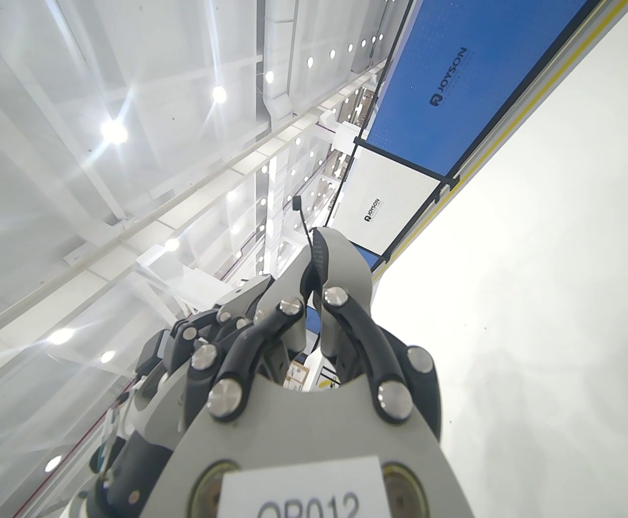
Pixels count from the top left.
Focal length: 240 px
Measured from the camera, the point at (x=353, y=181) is 2.65 m away.
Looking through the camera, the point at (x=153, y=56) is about 4.91 m away.
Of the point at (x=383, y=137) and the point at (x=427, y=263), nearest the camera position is the point at (x=427, y=263).
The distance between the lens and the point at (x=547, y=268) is 0.18 m.
